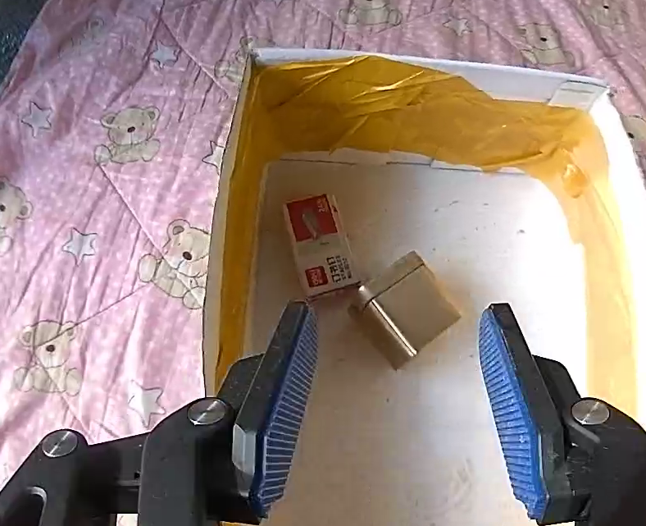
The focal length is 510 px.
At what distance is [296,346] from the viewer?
10.9 cm

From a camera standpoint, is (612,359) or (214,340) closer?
(214,340)

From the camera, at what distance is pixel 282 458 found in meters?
0.089

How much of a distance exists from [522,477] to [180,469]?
0.185ft

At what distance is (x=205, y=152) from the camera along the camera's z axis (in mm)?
377

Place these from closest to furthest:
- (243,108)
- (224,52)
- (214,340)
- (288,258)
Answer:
1. (214,340)
2. (243,108)
3. (288,258)
4. (224,52)

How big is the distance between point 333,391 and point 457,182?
18.2cm

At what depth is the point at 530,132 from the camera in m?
0.319

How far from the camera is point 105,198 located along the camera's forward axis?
364 millimetres

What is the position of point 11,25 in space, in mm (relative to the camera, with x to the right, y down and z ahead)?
(-333, -223, 404)

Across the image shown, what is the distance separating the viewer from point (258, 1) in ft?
1.422

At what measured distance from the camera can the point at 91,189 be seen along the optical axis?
14.43 inches

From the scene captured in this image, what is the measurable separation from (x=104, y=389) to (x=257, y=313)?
0.122m

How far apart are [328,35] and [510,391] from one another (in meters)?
0.399

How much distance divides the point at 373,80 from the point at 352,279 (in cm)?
12.8

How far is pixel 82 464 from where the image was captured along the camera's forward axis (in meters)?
0.074

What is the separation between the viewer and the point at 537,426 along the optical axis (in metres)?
0.078

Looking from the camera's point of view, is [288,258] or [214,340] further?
[288,258]

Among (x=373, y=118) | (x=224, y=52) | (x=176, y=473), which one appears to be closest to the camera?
(x=176, y=473)

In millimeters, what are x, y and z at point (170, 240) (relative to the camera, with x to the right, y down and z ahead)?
(-110, -14, 353)

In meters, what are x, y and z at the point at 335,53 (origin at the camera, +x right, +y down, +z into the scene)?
(0.005, -0.115, 0.263)

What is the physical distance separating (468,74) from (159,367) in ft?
0.889
